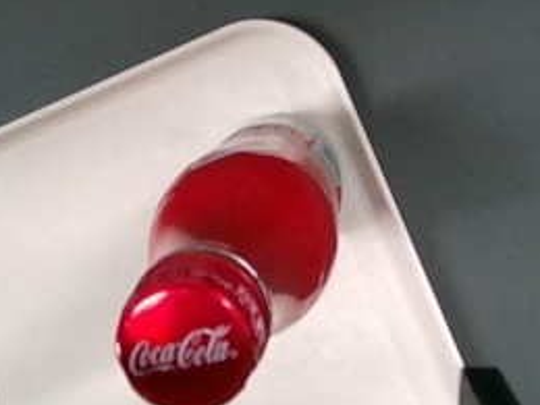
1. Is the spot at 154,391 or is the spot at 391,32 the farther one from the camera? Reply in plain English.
The spot at 391,32 is deeper.
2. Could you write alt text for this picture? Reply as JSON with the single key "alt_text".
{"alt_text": "A Coca-Cola bottle with a shiny red cap, seen from above on a cream-white tray against a dark grey surface."}
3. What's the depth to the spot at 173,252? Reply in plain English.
I'd estimate 18.3 cm.
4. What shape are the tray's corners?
Rounded
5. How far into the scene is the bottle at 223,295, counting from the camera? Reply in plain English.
About 16.9 cm.
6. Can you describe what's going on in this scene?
The camera looks down on a bottle with a red Coca-Cola cap and a large red area on its body. It is on a pale tray with a raised rim, and a dark grey surface surrounds the tray. A small black object pokes into view at the bottom right corner.
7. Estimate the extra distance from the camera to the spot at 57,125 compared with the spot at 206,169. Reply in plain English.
by 10.1 cm
